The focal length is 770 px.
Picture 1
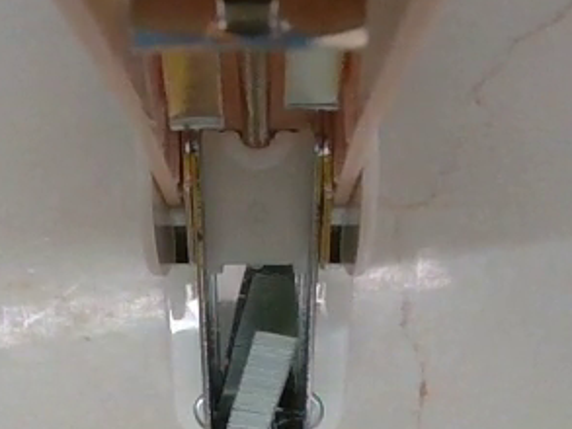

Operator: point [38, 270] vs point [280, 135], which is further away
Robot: point [38, 270]
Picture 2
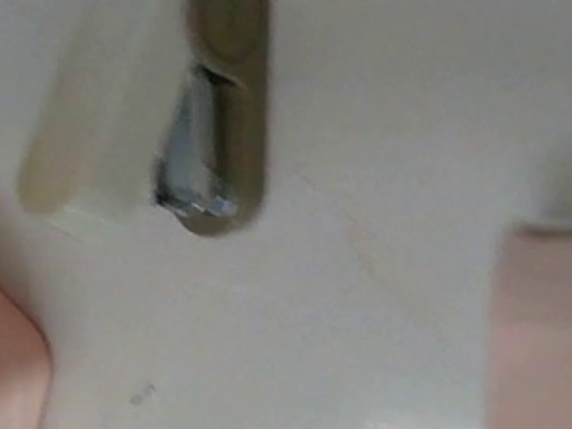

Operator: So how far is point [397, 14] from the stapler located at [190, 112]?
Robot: around 2 inches
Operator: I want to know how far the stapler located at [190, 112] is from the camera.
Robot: around 7 inches
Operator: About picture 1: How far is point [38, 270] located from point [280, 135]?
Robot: around 2 inches
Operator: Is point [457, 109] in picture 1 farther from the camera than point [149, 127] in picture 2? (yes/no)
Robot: no
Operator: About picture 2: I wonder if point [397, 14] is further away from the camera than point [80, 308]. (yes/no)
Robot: no
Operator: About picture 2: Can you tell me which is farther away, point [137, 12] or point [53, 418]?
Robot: point [53, 418]
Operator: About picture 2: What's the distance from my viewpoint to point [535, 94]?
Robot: around 6 inches
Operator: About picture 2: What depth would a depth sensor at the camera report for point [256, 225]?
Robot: around 7 inches
